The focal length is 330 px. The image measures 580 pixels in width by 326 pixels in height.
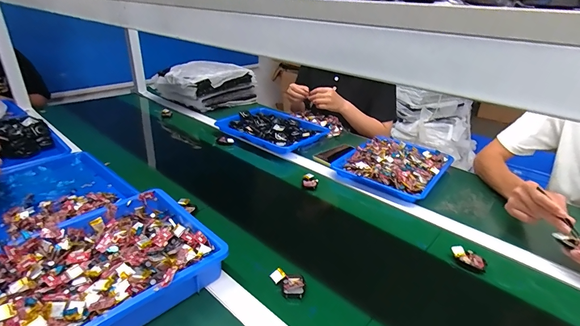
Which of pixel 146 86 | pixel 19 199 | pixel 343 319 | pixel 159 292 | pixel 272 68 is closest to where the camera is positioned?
pixel 159 292

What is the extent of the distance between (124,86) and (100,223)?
1.512 m

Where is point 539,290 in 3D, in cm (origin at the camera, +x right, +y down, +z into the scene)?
(49.1, 25.1, 64.1)

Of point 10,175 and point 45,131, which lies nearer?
point 10,175

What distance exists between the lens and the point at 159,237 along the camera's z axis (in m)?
0.534

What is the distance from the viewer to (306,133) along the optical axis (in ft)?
3.361

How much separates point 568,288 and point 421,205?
29.4 cm

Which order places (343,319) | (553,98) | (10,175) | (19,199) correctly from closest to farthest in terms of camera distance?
(553,98), (343,319), (19,199), (10,175)

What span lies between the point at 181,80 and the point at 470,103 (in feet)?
4.652

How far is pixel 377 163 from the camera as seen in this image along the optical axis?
848 millimetres

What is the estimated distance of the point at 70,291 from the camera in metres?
0.444

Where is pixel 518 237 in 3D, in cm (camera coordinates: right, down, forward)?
(49.8, 16.3, 70.9)

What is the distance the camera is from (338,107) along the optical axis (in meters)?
1.092

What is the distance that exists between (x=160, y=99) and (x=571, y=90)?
1362 mm

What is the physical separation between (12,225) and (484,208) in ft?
3.210

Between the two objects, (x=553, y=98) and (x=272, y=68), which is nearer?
(x=553, y=98)

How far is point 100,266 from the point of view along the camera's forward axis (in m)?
0.475

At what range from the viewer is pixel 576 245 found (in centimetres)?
57.7

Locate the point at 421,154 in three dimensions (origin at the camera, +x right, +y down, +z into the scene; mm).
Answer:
(383, -26, 947)

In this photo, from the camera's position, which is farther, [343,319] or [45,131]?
[45,131]

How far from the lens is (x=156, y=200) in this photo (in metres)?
0.645

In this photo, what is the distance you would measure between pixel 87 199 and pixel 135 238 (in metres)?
0.212

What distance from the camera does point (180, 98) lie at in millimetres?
1262
